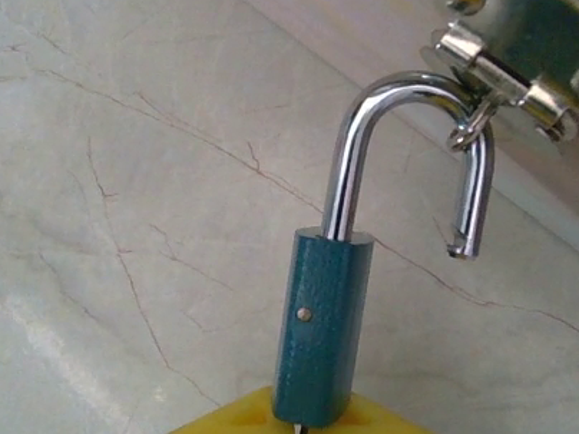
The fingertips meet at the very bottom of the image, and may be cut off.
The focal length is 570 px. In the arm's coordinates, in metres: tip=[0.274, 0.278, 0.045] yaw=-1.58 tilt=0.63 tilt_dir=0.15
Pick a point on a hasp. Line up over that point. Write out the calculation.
Hasp: at (528, 43)
Going straight down, the gripper lands at: (318, 389)
Offset right in the image ≈ 0.031 m
Offset up in the image ≈ 0.047 m
Image right, in the arm's axes = (cos(yaw), sin(yaw)) = (cos(-1.58), sin(-1.58)) = (-0.009, -1.000)
Image up, in the arm's axes = (-sin(yaw), cos(yaw)) = (1.000, -0.009)
Move = offset right × image right + offset up × image up = 0.031 × (-0.009, -1.000) + 0.047 × (1.000, -0.009) = (0.047, -0.031) m
Target = tip + move = (0.274, 0.278) + (0.047, -0.031) = (0.321, 0.247) m
Length of the move = √(0.047² + (-0.031)²) = 0.056 m
Lined up before the move (within 0.02 m)? 0.056 ≥ 0.02, so no
